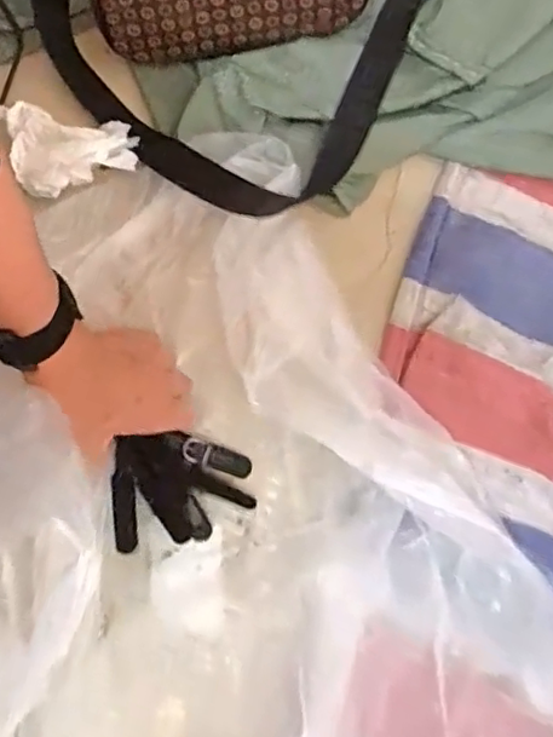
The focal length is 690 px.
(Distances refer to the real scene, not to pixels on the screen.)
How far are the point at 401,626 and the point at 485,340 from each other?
0.726ft

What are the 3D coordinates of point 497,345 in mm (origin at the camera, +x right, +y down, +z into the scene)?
(173, -24, 587)

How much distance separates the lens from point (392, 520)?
0.55 meters

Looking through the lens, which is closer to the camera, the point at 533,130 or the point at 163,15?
the point at 163,15

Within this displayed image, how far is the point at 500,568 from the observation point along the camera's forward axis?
0.51m

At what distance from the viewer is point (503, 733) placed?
1.883 ft

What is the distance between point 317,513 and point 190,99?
341 millimetres

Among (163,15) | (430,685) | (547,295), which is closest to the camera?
(163,15)

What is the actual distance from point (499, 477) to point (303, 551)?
161mm

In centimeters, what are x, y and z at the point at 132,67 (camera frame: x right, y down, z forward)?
(-12.3, -25.7, 54.4)

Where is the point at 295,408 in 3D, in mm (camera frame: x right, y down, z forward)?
(11, 26, 541)

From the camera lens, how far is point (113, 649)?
0.56m

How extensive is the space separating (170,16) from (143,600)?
452 millimetres

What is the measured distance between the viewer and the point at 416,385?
594mm

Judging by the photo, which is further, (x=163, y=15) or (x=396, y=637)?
(x=396, y=637)

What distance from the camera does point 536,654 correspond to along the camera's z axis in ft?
1.75

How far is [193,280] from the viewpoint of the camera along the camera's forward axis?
54.2 cm

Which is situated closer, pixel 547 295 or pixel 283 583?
pixel 283 583

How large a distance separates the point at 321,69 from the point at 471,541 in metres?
0.37

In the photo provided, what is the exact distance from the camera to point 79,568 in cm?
36.6

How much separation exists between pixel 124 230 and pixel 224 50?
0.576 feet

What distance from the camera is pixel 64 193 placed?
535 mm

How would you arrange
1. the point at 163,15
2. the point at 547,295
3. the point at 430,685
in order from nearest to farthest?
the point at 163,15, the point at 430,685, the point at 547,295
